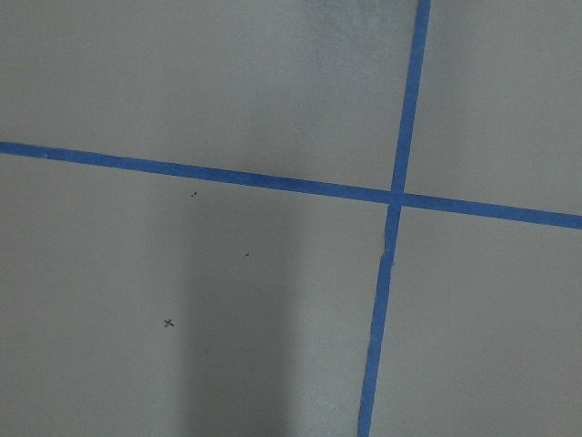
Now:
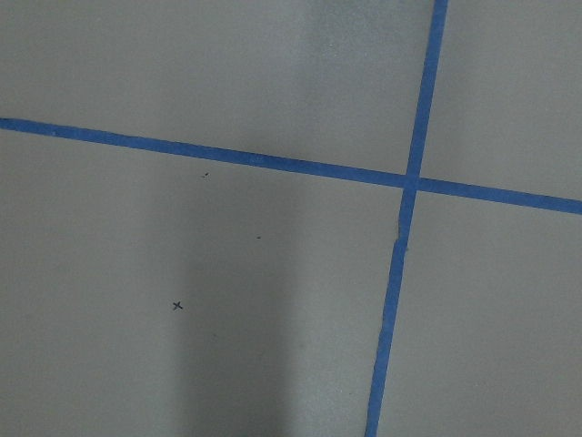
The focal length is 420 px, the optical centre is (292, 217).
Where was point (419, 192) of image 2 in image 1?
[404, 208]
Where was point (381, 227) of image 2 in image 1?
[367, 242]
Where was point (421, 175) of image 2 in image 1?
[405, 190]
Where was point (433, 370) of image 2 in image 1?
[422, 384]
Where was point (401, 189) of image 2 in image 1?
[386, 205]
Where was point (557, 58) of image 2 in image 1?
[537, 74]
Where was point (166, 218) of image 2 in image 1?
[157, 236]
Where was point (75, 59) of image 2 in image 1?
[67, 83]
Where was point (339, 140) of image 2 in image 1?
[325, 158]
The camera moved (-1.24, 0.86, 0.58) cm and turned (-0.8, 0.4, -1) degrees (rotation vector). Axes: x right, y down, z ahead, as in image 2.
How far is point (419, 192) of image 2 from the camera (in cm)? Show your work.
Match in image 1: (404, 208)
Lens distortion: small
With the camera's turn undone = (404, 208) rotated by (0.8, -0.4, 1) degrees = (401, 204)
Parallax in x = 401 − 419 = -18 px
Pixels from centre = 401 − 292 = 109 px
Depth = (focal length × move right − pixels from centre × move ahead) / parallax = (420 × (-1.24) − 109 × 0.58) / (-18) = (-520.8 − 63.22) / (-18) = -584.02 / (-18) = 32.4 cm
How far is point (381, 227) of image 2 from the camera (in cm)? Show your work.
Match in image 1: (367, 242)
Lens distortion: small
With the camera's turn undone = (367, 242) rotated by (0.8, -0.4, 1) degrees = (364, 237)
Parallax in x = 364 − 381 = -17 px
Pixels from centre = 364 − 292 = 72 px
Depth = (focal length × move right − pixels from centre × move ahead) / parallax = (420 × (-1.24) − 72 × 0.58) / (-17) = (-520.8 − 41.76) / (-17) = -562.56 / (-17) = 33.1 cm
